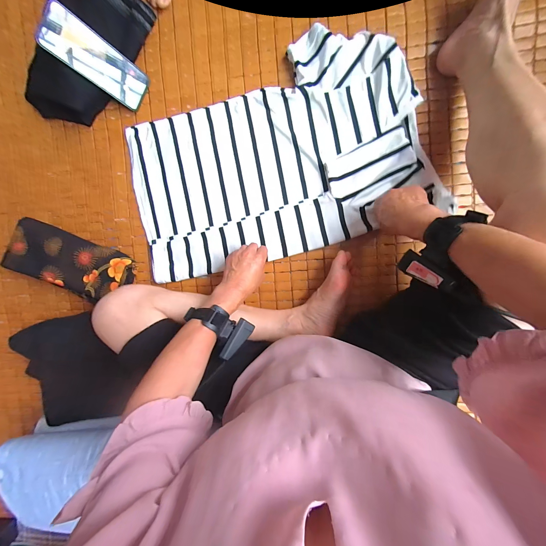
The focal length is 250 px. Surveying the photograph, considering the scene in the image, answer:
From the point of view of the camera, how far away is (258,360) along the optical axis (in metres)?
0.407

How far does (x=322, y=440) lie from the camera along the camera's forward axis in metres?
0.197

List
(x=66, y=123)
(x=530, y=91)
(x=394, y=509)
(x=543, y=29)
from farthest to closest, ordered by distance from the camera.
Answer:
(x=66, y=123)
(x=543, y=29)
(x=530, y=91)
(x=394, y=509)

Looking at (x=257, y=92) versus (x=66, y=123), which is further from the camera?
(x=66, y=123)

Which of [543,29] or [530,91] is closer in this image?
[530,91]

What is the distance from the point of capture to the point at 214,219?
527 mm

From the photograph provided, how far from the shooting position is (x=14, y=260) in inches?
22.67

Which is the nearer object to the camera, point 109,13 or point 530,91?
point 530,91

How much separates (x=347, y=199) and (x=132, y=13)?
53.2 cm

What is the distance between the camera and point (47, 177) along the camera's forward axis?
58.4 centimetres

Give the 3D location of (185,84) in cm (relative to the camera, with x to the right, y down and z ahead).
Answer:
(-18.8, -40.5, 52.6)

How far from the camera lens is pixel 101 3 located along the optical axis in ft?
1.379

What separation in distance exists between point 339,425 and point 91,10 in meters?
0.711

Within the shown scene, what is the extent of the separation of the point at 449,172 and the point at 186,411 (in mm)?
596

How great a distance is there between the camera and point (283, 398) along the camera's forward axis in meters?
0.254

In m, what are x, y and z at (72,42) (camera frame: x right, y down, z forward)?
(-0.345, -0.396, 0.422)

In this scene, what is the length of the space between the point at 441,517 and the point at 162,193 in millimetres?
615

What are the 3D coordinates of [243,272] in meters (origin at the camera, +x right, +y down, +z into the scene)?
(-0.052, -0.001, 0.427)

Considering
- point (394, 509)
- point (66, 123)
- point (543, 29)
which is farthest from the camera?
point (66, 123)

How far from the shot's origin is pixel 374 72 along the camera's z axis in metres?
0.462

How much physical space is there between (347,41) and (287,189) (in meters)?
0.285

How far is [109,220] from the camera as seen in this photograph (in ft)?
1.861

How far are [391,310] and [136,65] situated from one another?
68.8 cm
